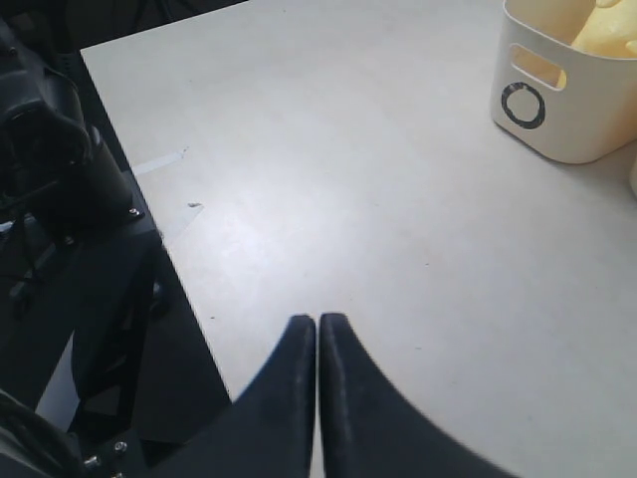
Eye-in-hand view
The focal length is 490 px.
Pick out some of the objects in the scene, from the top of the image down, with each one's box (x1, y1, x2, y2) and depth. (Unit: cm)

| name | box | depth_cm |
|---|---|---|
| yellow plush toy | [557, 0, 637, 88] | 55.1 |
| cream plastic basket | [491, 0, 637, 163] | 51.4 |

